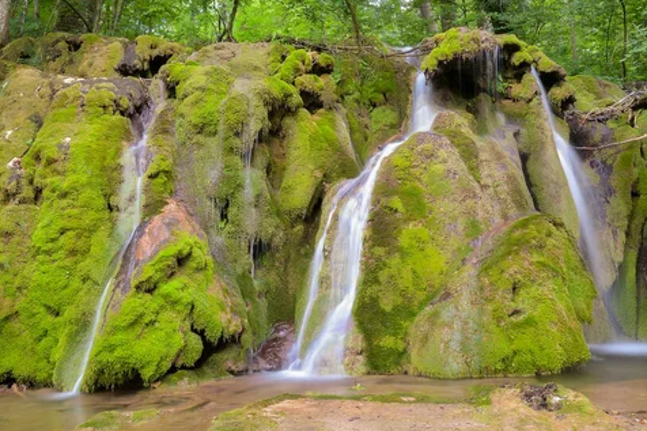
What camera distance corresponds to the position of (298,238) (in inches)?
360

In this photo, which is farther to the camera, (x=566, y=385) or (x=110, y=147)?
(x=110, y=147)

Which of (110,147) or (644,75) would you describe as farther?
(644,75)

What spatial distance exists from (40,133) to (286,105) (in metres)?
4.30

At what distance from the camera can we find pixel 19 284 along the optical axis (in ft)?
24.2

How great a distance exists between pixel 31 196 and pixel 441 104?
302 inches

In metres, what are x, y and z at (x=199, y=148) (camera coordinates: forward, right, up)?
(9.22, -2.18, 1.17)

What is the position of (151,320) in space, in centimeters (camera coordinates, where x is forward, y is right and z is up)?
(655, -214, -130)

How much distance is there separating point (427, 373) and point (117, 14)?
44.9 ft

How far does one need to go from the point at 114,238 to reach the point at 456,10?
45.4ft

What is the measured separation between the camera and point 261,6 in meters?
16.0

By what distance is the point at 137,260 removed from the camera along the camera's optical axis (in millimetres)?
7036

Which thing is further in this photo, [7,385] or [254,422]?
[7,385]

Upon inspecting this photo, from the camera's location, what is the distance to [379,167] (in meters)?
8.45

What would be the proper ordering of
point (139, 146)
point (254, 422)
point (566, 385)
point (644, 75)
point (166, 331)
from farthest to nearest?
point (644, 75), point (139, 146), point (166, 331), point (566, 385), point (254, 422)

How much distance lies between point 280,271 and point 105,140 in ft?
11.9

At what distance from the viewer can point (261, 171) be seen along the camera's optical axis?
937 centimetres

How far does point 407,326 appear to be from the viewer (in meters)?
6.96

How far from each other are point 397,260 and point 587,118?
6414mm

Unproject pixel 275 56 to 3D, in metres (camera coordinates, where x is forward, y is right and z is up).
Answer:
(11.41, -1.05, 3.45)

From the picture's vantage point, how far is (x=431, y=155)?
27.1 feet

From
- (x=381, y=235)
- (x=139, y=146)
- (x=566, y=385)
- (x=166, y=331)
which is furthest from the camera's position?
(x=139, y=146)

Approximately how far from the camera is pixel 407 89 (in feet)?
40.8
